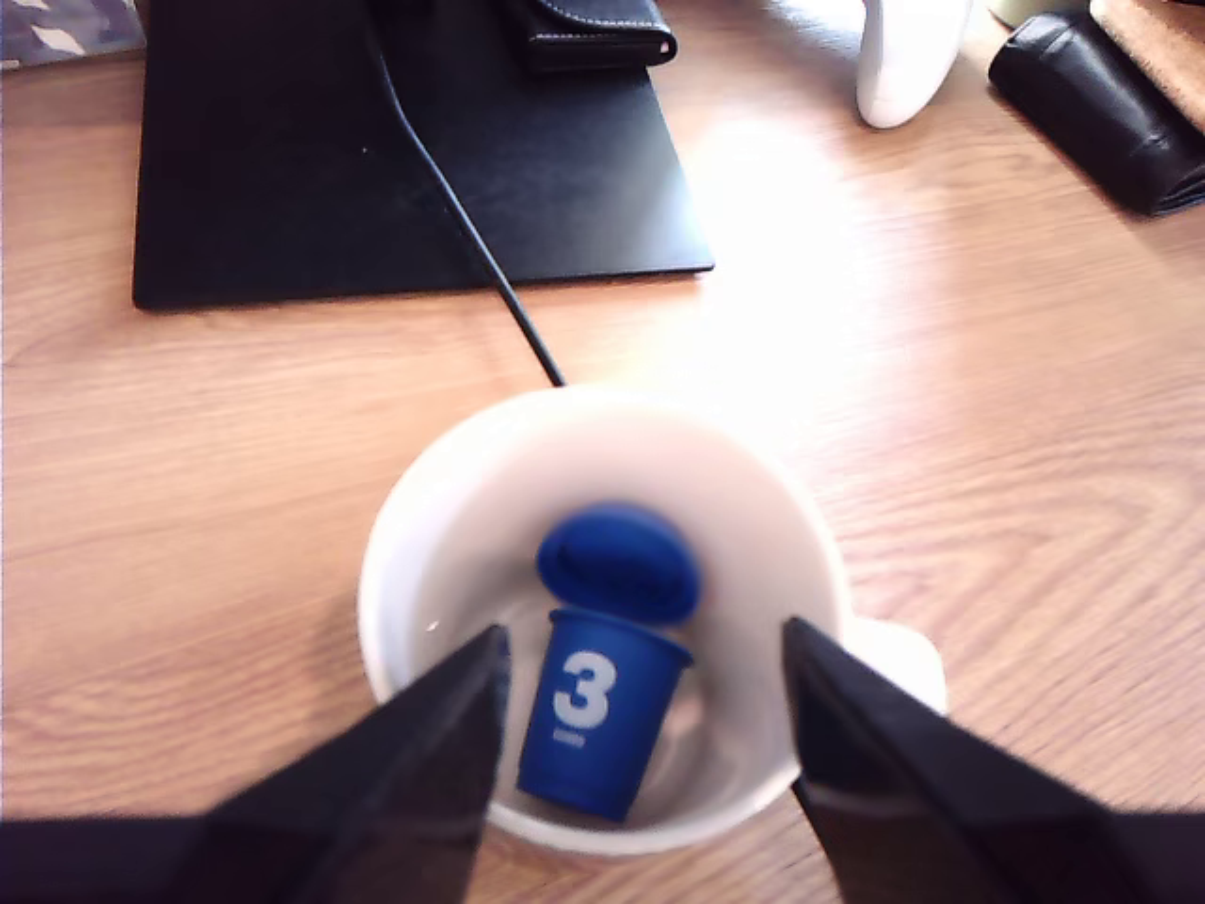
> The cup at column 609, row 677: how wide? Use centimetres.
~2.5 cm
> Length of the cup at column 609, row 677? Use centimetres.
~3.5 cm
> distance from camera to the cup at column 609, row 677? Use centimetres.
~16.5 cm
